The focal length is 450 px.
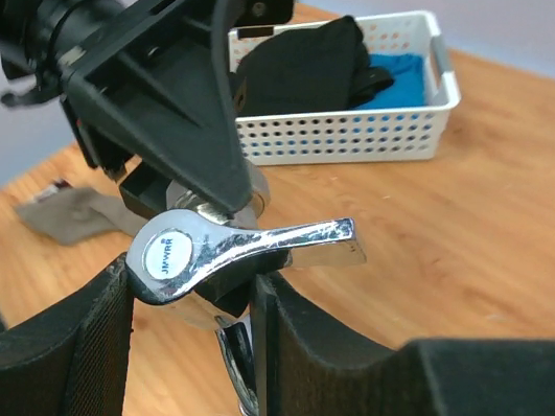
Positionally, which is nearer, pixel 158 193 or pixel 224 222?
pixel 224 222

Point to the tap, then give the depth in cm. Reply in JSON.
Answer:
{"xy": [234, 249], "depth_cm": 12.0}

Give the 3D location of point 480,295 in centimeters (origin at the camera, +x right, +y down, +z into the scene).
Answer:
(18.4, 8.0, 44.1)

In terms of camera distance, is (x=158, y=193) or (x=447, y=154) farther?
(x=447, y=154)

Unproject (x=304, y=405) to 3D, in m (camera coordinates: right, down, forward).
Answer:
(0.004, 0.032, 0.074)

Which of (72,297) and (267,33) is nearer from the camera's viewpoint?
(72,297)

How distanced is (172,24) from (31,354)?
0.158 metres

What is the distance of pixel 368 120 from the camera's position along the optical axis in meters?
0.514

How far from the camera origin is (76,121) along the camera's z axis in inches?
7.49

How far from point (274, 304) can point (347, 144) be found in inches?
17.87

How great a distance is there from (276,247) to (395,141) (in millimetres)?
444

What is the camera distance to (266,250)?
120 mm

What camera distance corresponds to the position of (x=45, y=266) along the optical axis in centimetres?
50.9

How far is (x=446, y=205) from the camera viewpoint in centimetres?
51.3

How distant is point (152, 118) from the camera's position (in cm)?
17.4

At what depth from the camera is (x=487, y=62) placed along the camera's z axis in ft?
2.209

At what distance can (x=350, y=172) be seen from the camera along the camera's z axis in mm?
559

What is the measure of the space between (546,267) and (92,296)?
18.03 inches
